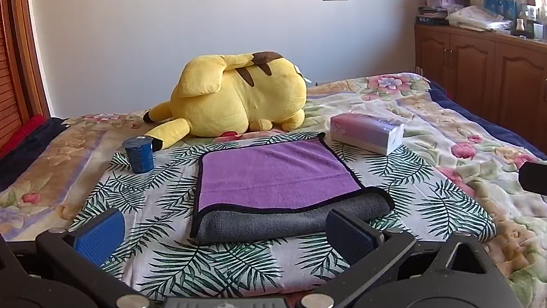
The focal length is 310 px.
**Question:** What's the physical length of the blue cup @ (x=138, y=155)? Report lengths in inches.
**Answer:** 3.1

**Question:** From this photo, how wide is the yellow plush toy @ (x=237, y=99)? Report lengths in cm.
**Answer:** 21.2

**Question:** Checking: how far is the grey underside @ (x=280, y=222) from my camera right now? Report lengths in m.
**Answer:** 0.418

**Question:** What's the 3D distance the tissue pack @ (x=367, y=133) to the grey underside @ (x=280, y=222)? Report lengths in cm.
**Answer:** 32.5

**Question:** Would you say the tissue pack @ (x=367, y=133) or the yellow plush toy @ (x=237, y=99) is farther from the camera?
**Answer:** yellow plush toy

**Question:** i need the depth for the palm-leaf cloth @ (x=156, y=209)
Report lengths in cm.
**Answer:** 51.3

